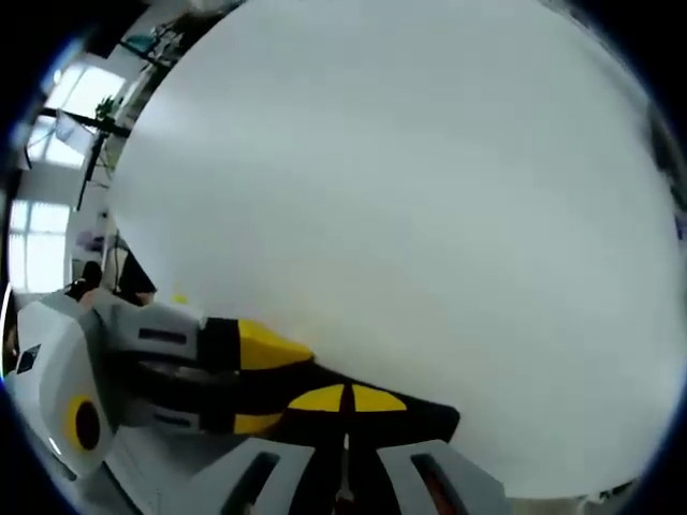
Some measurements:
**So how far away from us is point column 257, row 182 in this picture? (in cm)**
15.8 cm.

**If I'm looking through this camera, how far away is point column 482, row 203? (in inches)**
Estimated at 4.5 in.

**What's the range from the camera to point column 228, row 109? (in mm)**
About 178 mm from the camera.

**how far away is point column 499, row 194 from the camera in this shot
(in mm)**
112 mm or so.

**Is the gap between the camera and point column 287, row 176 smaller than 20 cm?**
Yes.

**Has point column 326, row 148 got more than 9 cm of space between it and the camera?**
Yes.

